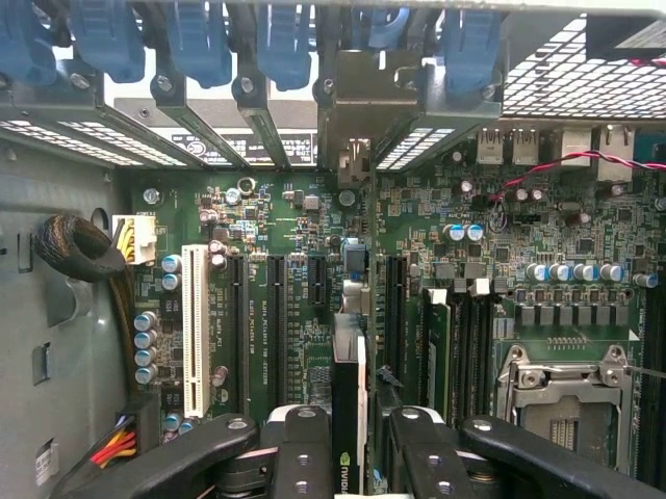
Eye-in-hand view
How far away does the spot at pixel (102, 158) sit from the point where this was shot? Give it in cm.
17.4 cm
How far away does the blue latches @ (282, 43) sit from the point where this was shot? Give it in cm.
8.9 cm
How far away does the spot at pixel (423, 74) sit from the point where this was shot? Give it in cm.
10.2 cm
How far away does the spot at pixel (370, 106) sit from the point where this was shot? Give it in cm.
10.4 cm
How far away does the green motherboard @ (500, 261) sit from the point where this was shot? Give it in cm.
21.7 cm
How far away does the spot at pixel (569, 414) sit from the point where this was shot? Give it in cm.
22.1 cm
